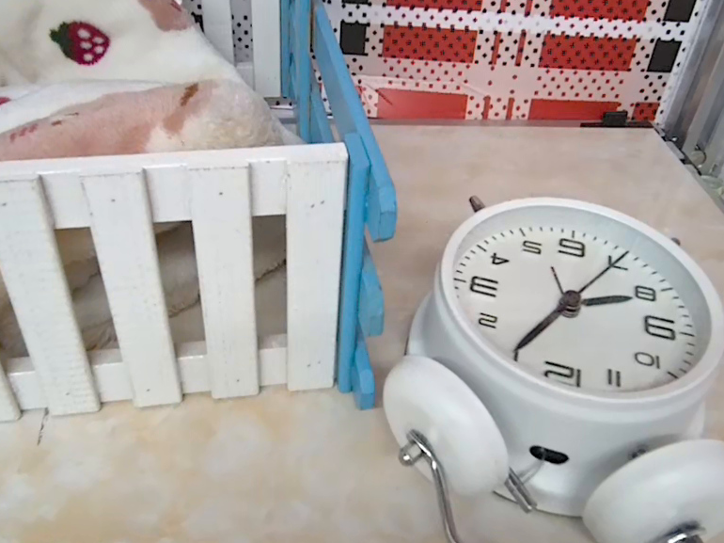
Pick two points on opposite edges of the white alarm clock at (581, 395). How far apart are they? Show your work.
Physical size ≈ 11.7 cm
Endpoints: (540, 508), (646, 224)
Size in the image = sqrt((646 - 540)^2 + (508 - 224)^2) = 303 px
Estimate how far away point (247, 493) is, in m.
0.230
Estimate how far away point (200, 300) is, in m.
0.234
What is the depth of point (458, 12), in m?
0.444
